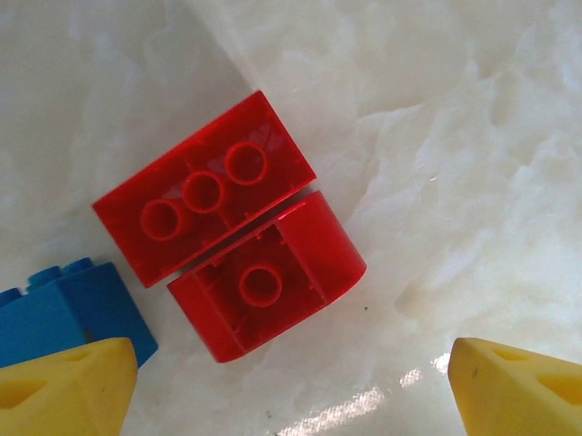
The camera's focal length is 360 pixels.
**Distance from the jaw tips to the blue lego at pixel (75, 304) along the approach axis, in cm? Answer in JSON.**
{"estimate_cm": 2}

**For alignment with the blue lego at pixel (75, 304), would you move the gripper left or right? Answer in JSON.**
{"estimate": "left"}

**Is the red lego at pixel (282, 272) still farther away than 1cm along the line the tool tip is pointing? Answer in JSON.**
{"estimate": true}

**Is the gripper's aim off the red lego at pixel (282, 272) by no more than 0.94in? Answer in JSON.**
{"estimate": true}

